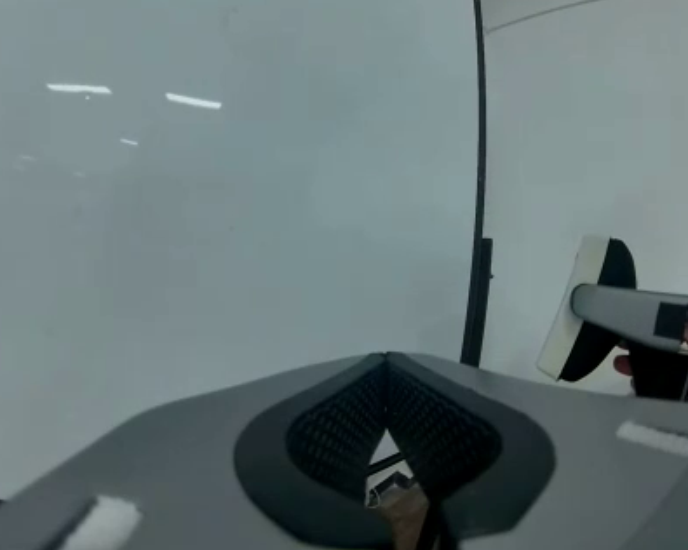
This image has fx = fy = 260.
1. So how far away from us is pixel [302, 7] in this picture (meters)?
approx. 0.183 m
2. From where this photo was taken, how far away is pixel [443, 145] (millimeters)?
approx. 300 mm
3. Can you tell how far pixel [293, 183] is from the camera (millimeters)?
approx. 220 mm
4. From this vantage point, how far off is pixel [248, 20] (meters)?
approx. 0.166 m
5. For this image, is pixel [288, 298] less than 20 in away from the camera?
yes
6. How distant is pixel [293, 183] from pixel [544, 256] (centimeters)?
approx. 88.3 cm
